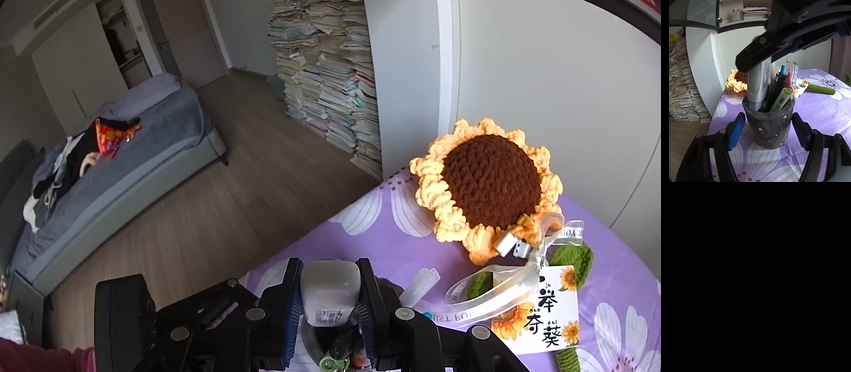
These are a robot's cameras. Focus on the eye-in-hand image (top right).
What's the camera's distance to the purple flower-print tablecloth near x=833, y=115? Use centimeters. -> about 16.7 cm
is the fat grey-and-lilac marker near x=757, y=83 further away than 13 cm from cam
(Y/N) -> N
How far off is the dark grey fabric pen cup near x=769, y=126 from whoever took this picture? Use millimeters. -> about 95 mm
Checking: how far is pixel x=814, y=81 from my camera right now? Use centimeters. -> about 34.0 cm
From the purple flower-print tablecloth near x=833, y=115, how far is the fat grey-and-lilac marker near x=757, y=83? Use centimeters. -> about 22.5 cm
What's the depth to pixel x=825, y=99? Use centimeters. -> about 22.7 cm
